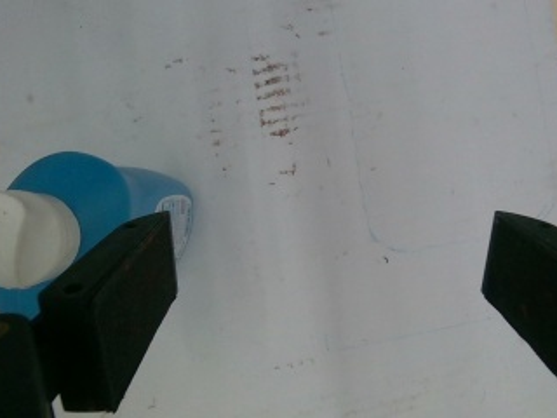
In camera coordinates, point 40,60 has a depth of 0.315 m.
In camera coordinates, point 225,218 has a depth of 0.318 m.
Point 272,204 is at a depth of 0.320 m.
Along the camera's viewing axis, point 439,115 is 0.328 m out.
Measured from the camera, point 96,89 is 0.316 m away.
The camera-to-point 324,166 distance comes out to 0.323 m.
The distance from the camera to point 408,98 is 0.327 m.
